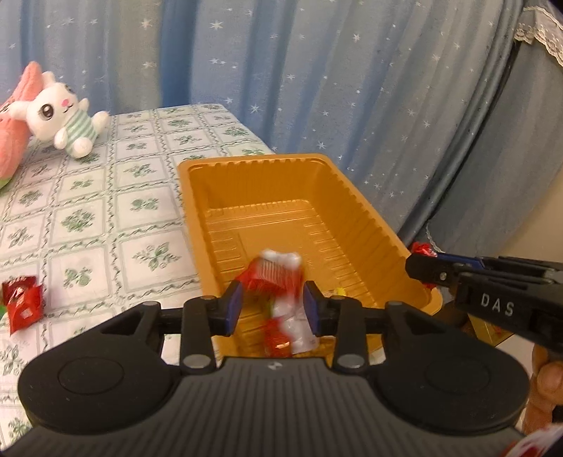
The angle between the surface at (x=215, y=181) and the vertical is 15 deg.
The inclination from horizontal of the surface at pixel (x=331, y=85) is 88 deg.
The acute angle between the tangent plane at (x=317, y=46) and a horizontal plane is 90 deg.
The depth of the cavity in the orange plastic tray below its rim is 6 centimeters.
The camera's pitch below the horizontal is 44 deg.
